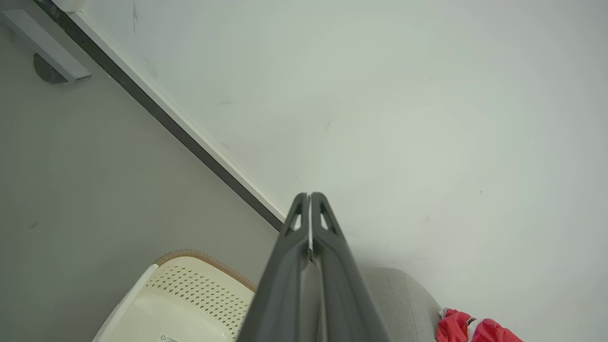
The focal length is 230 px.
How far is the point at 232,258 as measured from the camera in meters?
0.619

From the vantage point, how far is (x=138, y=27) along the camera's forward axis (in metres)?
0.518

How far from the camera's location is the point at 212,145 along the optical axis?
667 mm

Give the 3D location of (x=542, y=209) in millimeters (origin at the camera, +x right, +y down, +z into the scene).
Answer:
(680, 83, 634)

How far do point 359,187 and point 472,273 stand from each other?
562 mm

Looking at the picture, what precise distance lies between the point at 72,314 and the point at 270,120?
1.724ft

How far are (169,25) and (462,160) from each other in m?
0.778

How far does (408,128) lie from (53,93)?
787 millimetres

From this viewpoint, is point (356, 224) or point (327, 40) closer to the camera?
point (327, 40)

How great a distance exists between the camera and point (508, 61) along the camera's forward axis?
459mm

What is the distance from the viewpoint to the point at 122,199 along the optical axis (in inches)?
18.65

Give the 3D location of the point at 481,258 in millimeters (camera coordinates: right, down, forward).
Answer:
(603, 265, 771)

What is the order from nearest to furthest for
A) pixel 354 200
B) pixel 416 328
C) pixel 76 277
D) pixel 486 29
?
1. pixel 76 277
2. pixel 486 29
3. pixel 416 328
4. pixel 354 200

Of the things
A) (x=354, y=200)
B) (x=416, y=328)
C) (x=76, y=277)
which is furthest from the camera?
(x=354, y=200)

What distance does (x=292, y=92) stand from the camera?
55.6cm

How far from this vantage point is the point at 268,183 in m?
0.720

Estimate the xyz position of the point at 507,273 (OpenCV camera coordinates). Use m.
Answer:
(0.715, 0.329, 0.791)

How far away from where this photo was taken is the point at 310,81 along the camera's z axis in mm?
537

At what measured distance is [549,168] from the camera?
1.866ft

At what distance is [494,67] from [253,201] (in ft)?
2.304

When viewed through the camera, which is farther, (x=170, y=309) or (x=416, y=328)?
(x=416, y=328)

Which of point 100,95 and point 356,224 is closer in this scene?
point 100,95

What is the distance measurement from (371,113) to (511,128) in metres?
0.331
